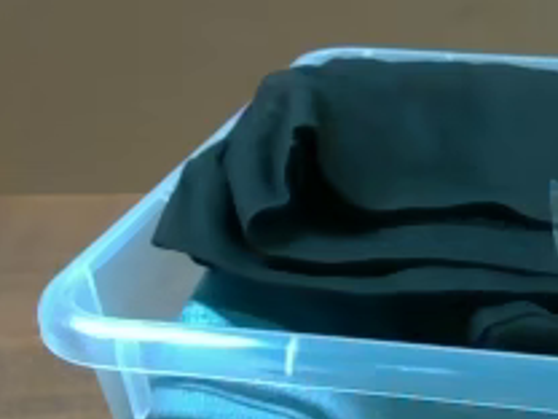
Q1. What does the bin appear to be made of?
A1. Translucent plastic

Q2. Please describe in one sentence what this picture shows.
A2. The picture shows a clear bin with a pale blue tint holding dark folded fabric on top of lighter blue fabric, set on a brown wooden-looking surface.

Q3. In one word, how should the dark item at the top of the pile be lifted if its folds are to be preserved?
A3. Gently

Q4. What's the straight distance from pixel (57,208) over to the container at pixel (122,329) (meters)? Round it.
A4. 0.42 m

